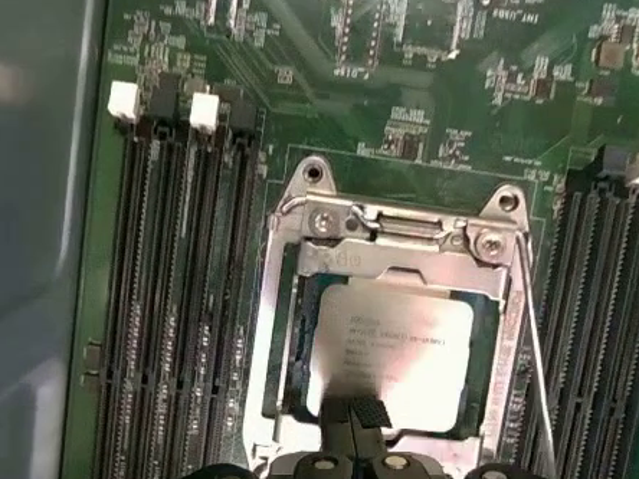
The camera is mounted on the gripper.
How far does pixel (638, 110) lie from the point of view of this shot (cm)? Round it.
16 centimeters

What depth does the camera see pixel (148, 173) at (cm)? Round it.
16 centimeters

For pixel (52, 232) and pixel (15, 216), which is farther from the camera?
pixel (52, 232)

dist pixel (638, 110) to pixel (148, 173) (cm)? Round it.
14 centimeters

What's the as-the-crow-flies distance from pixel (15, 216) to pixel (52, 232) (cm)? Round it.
2 centimeters

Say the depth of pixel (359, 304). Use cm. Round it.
16 centimeters

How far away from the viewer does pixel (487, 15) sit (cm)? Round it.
16 centimeters

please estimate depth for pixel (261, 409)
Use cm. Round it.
17 centimeters

